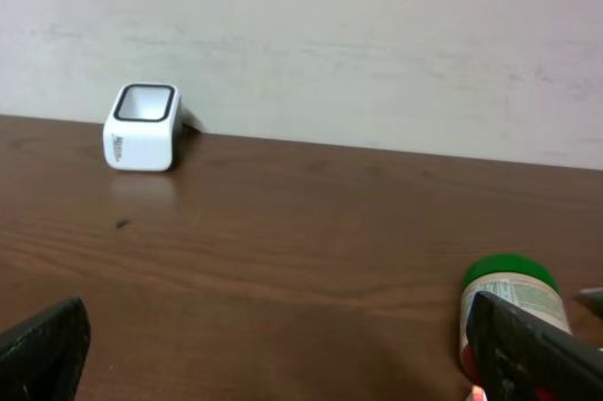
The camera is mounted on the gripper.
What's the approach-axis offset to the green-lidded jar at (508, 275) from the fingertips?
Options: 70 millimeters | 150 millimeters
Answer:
150 millimeters
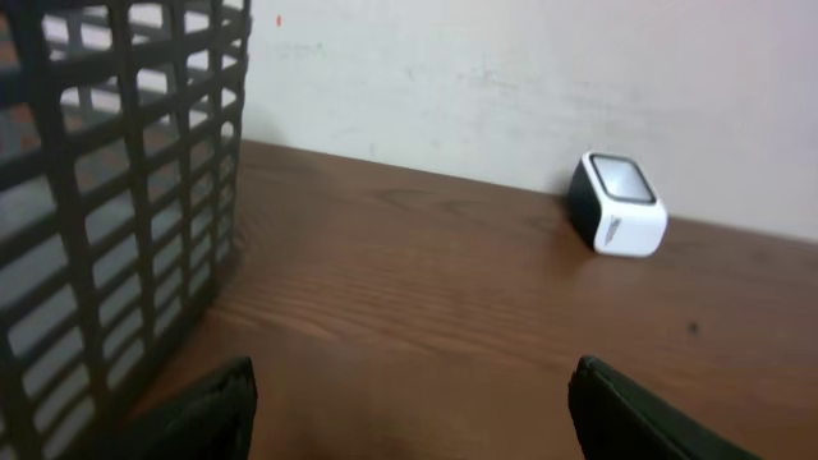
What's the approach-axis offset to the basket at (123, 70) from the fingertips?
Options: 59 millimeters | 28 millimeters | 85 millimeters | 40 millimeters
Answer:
85 millimeters
